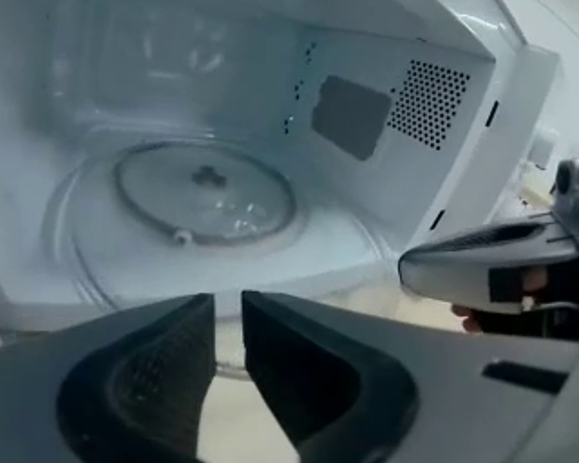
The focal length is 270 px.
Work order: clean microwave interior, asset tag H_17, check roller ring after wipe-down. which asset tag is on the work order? H_17
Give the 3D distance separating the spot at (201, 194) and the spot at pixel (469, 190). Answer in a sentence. That's roughly 24 cm.
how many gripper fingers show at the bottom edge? Two fingers are visible at the bottom.
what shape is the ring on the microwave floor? It's round, though it looks like an oval from this angle.
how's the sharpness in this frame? It's a bit soft and blurry, with little fine detail.
